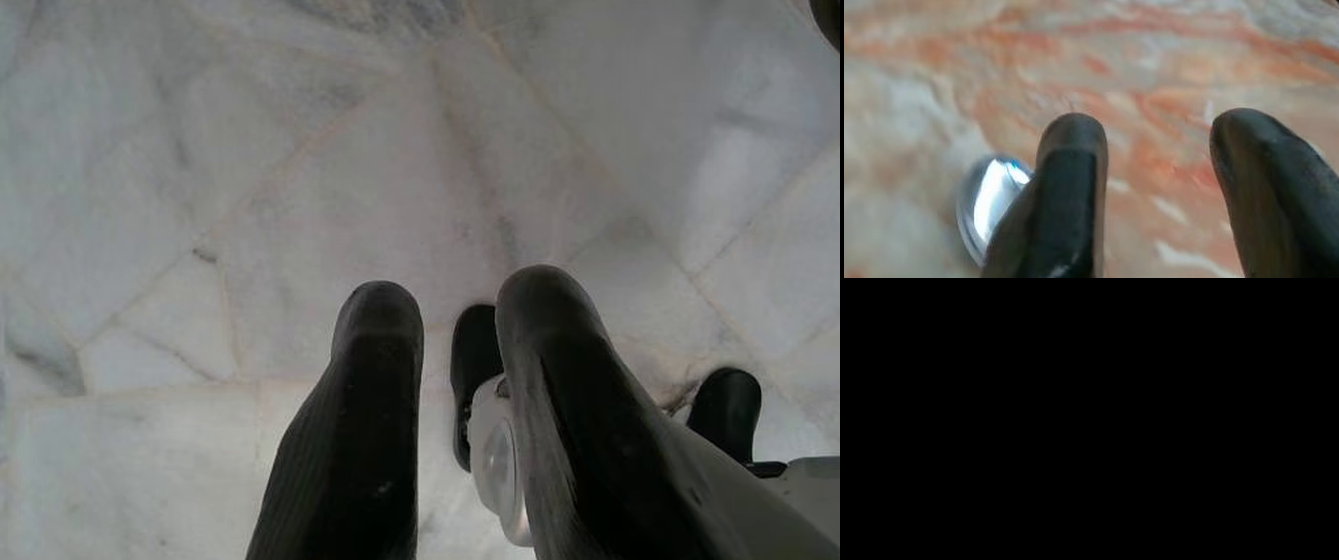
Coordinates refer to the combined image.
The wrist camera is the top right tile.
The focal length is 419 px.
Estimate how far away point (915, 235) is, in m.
0.18
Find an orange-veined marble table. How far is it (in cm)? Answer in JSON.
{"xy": [1205, 48], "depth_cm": 37.8}
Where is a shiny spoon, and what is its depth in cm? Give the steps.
Location: (987, 202)
Edge pixels: (963, 240), (1009, 157)
Span in the image = √((1009 − 963)² + (240 − 157)²) = 95 px
True span ≈ 4.3 cm
Depth = focal length × true span / span in the image = 419 × 4.3 / 95 = 19.0 cm
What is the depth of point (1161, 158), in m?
0.25
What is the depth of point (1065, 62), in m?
0.31
